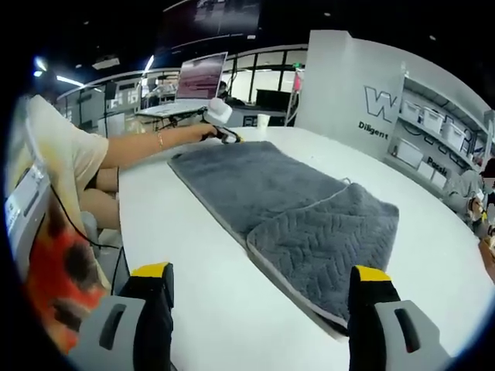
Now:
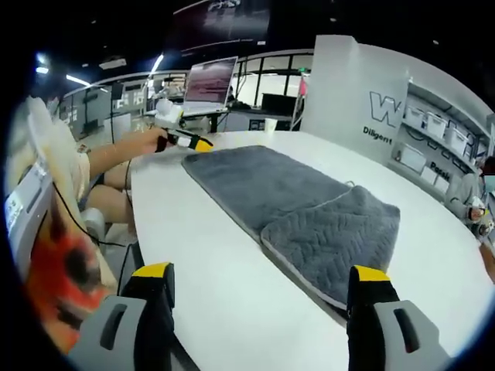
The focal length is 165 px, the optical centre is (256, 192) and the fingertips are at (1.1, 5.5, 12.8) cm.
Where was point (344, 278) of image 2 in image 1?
[337, 286]
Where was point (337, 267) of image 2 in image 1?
[329, 274]
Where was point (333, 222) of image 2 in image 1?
[326, 224]
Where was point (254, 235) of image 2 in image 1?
[240, 239]
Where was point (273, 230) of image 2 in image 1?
[260, 234]
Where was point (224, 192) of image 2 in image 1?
[211, 192]
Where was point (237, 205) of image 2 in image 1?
[223, 207]
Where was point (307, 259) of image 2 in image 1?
[296, 265]
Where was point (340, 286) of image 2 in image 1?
[332, 295]
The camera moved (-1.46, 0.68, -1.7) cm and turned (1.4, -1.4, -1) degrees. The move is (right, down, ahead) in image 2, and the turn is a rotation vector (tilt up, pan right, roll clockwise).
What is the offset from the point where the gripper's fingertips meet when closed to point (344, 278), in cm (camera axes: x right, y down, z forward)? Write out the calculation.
In image 1: (337, 286)
Lens distortion: noticeable, but triangulation still works here
Without the rotation = (337, 286) rotated by (-1.4, 1.4, 1) degrees = (342, 294)
Disparity in y = 294 - 278 = 16 px
Pixels from centre = 294 - 192 = 102 px
Depth = (focal length * move down - pixels from centre * move ahead) / disparity = (165 * 0.68 - 102 * (-1.7)) / 16 = (112.2 - (-173.4)) / 16 = 285.6 / 16 = 17.9 cm
Right of the camera ~ 12.1 cm
Down from the camera ~ 11.8 cm
Offset = (right, down, depth) - fingertips = (12.1, 11.8, 17.9) - (1.1, 5.5, 12.8) = (11.0, 6.3, 5.1) cm
Would the fingertips close on that exact spot? no
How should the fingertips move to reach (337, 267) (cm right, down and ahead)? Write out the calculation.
In image 1: (329, 274)
Lens distortion: noticeable, but triangulation still works here
Without the rotation = (329, 274) rotated by (-1.4, 1.4, 1) degrees = (333, 281)
Disparity in y = 281 - 267 = 14 px
Pixels from centre = 281 - 192 = 89 px
Depth = (focal length * move down - pixels from centre * move ahead) / disparity = (165 * 0.68 - 89 * (-1.7)) / 14 = (112.2 - (-151.3)) / 14 = 263.5 / 14 = 18.8 cm
Right of the camera ~ 11.1 cm
Down from the camera ~ 10.2 cm
Offset = (right, down, depth) - fingertips = (11.1, 10.2, 18.8) - (1.1, 5.5, 12.8) = (10.0, 4.7, 6.0) cm
Would the fingertips close on that exact spot? no
